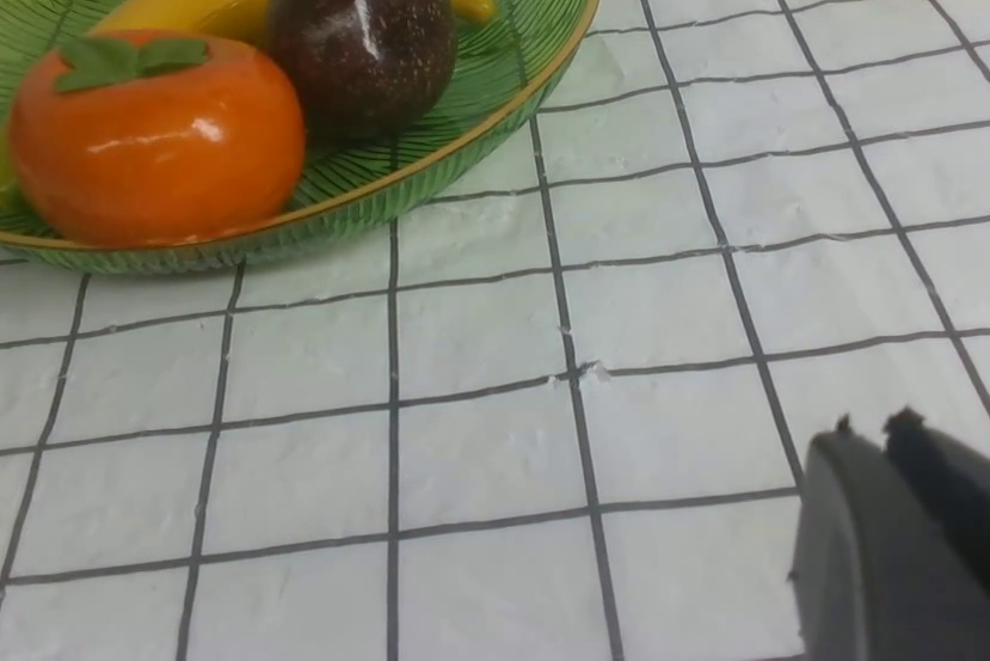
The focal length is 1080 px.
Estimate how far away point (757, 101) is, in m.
0.351
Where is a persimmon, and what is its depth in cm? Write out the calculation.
Position in the image: (157, 136)
Opposite edges: (8, 148), (303, 125)
Apparent size = √((303 - 8)² + (148 - 125)²) = 296 px
Real size ≈ 8.1 cm
Depth = focal length · real size / apparent size = 1080 · 8.1 / 296 = 29.6 cm
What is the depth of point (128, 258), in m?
0.301
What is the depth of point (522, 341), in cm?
29.1
